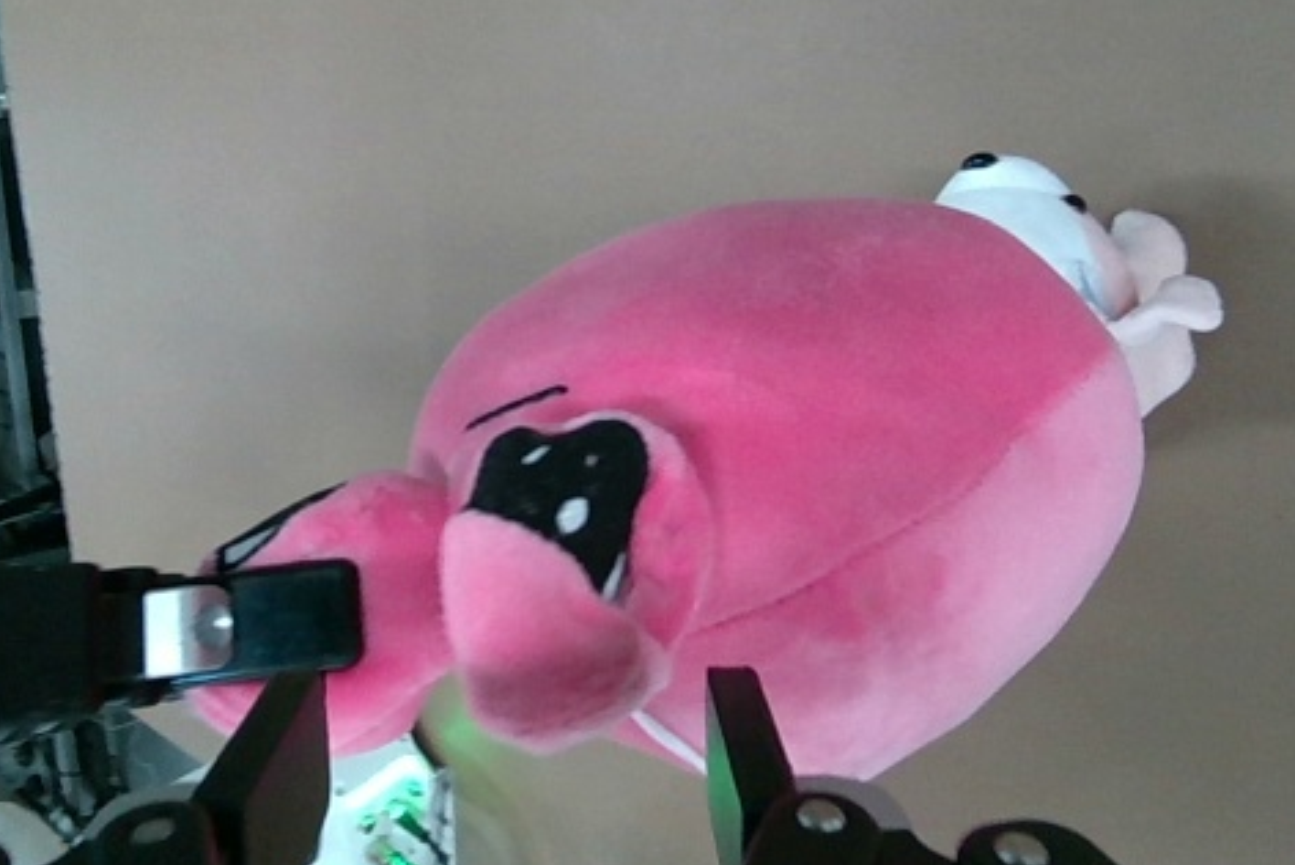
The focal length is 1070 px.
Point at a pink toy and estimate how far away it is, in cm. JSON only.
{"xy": [816, 446], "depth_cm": 17.3}
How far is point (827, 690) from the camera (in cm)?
17.7
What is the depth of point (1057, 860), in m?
0.10
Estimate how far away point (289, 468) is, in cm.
109.0
